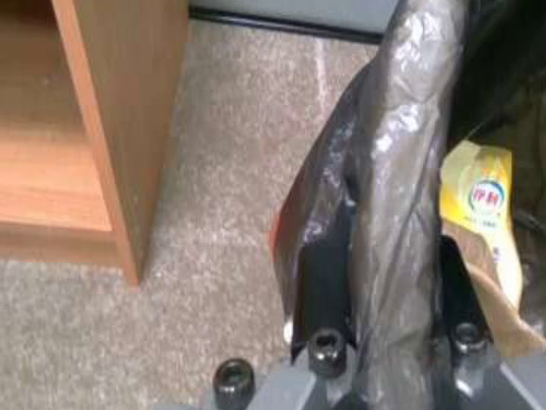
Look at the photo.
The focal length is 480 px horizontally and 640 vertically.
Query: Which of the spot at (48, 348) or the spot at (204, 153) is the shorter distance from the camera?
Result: spot at (48, 348)
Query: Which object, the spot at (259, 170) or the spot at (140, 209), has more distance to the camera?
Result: spot at (259, 170)
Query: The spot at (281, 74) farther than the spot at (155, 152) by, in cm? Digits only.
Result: 10.8
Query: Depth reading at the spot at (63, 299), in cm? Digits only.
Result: 42.8
